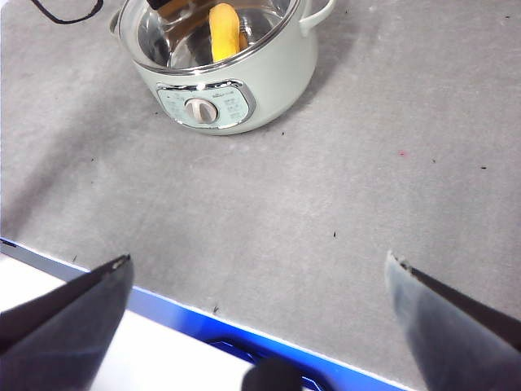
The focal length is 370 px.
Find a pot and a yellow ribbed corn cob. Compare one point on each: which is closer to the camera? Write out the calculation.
Pot: pixel (232, 95), depth ≈ 43.2 cm
Yellow ribbed corn cob: pixel (223, 15), depth ≈ 51.5 cm
Depths: 43.2 < 51.5
Closer: pot
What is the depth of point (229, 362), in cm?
39.1
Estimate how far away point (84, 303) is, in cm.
9.6
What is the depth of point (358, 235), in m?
0.420
